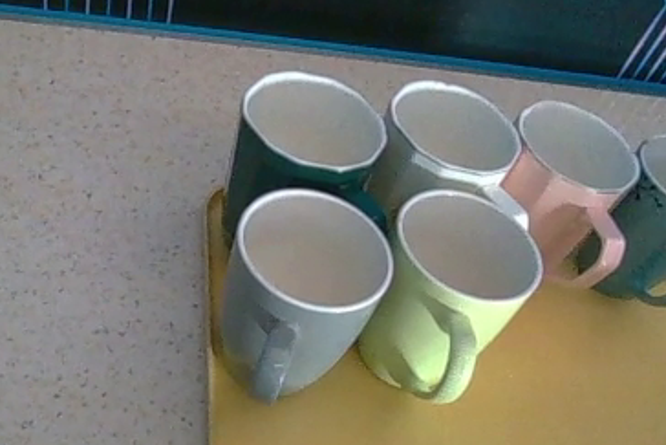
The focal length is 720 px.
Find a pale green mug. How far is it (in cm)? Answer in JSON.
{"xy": [469, 268], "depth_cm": 39.7}
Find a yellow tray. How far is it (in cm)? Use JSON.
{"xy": [608, 436], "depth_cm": 45.2}
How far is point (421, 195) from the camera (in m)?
0.394
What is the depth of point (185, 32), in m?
0.652
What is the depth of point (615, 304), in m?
0.530
